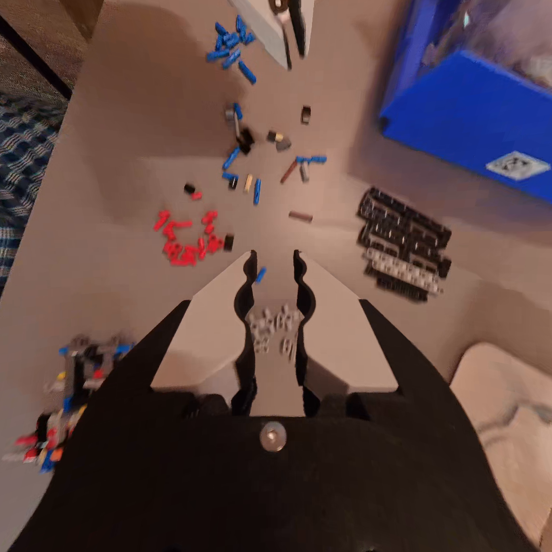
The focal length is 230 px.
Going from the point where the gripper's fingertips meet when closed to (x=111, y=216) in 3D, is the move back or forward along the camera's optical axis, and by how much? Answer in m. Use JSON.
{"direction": "forward", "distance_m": 0.068}

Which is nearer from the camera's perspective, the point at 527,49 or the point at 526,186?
the point at 527,49

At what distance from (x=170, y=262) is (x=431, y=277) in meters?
0.270

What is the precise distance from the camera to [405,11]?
0.262 meters

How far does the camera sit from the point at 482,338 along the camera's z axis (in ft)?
0.852

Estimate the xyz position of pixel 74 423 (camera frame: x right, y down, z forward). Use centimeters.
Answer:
(-15.6, 11.4, 18.0)

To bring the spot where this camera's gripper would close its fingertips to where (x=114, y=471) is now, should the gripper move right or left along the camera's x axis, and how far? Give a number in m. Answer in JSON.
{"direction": "left", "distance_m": 0.031}

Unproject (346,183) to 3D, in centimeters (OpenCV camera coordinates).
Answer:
(7.5, -10.0, 24.9)

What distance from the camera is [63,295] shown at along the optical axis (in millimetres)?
213

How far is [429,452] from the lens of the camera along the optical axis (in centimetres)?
5.1

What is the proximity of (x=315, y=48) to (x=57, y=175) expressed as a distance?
11.45 inches

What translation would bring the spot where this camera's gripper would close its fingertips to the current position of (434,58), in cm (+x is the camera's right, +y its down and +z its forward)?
(13.3, -16.8, 4.3)

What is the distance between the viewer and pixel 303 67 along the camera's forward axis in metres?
0.247

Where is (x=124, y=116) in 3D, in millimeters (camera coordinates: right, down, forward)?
(-147, -155, 225)

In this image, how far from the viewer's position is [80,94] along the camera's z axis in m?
0.221

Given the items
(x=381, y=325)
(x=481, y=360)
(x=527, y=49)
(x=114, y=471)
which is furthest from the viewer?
(x=481, y=360)

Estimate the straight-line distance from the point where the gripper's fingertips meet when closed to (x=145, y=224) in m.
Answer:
0.150

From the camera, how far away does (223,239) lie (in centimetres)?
23.2

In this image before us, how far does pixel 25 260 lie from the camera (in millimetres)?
211

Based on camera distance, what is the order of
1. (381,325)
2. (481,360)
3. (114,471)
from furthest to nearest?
(481,360) > (381,325) > (114,471)

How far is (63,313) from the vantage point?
21.3cm

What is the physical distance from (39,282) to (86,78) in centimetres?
19.8

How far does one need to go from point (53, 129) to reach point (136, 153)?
16.7cm

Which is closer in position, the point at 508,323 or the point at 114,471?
the point at 114,471

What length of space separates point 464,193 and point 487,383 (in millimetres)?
212

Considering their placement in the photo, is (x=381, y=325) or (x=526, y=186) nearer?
(x=381, y=325)

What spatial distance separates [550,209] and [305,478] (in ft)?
1.353
